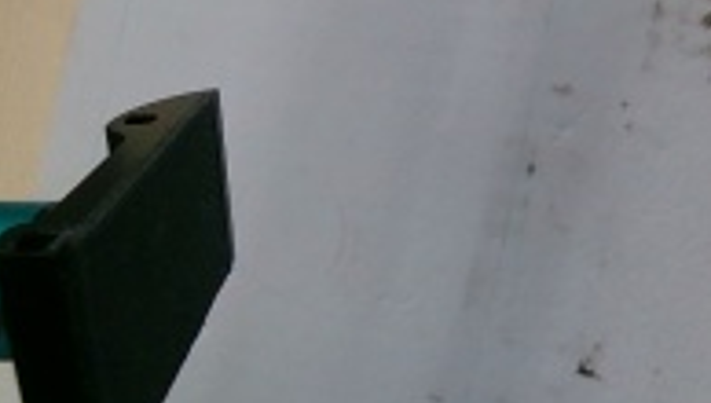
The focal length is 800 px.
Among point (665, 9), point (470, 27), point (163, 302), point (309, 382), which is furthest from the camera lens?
point (309, 382)

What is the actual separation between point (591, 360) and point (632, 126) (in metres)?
0.09

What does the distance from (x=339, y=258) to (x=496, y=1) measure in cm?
11.7

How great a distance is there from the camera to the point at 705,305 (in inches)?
10.79

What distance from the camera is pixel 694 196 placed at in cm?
27.4

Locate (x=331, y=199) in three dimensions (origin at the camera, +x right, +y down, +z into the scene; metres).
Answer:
(-0.008, -0.001, 0.318)

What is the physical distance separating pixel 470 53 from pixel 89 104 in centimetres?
16.6

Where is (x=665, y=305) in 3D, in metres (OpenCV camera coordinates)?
(0.111, 0.038, 0.279)

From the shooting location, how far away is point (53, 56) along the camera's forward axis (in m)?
0.38

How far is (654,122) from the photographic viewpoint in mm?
278

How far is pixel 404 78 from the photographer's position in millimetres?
308

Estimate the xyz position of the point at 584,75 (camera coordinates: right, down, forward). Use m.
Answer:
(0.086, -0.047, 0.286)

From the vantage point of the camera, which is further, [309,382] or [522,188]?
[309,382]

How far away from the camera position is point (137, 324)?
8.7cm

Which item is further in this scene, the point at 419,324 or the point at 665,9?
the point at 419,324

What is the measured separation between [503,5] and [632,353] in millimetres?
137

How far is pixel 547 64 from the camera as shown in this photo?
0.29 metres

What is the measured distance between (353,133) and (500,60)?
64 mm

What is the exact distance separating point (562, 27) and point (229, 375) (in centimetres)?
19.0

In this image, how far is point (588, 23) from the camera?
28.4cm

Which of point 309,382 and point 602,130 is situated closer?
point 602,130

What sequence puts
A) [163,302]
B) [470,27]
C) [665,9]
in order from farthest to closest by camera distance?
[470,27] > [665,9] > [163,302]

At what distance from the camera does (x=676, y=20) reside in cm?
27.4
